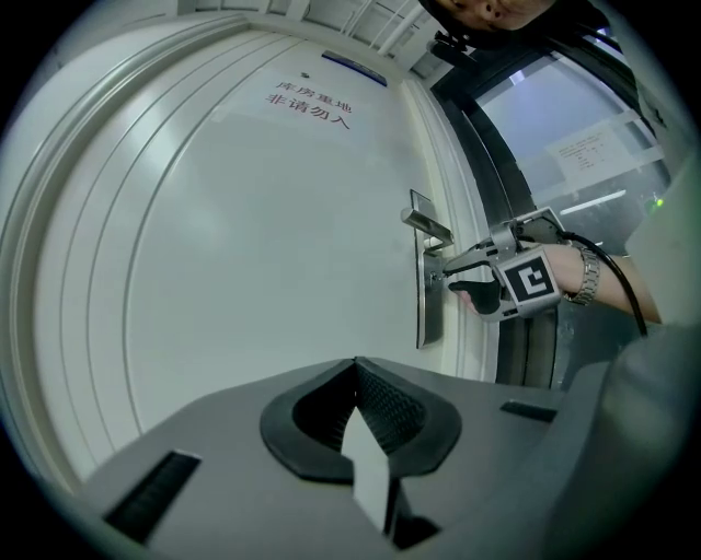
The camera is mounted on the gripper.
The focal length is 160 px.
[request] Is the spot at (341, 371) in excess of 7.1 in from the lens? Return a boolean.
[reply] False
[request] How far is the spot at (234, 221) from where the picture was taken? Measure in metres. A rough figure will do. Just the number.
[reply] 0.18
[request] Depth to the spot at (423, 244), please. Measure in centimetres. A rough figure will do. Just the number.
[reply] 31
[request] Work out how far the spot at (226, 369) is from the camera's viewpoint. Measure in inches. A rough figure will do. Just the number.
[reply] 6
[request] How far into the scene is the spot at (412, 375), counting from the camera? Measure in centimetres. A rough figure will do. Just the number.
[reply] 8
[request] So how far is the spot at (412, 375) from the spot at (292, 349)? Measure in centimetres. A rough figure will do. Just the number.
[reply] 15
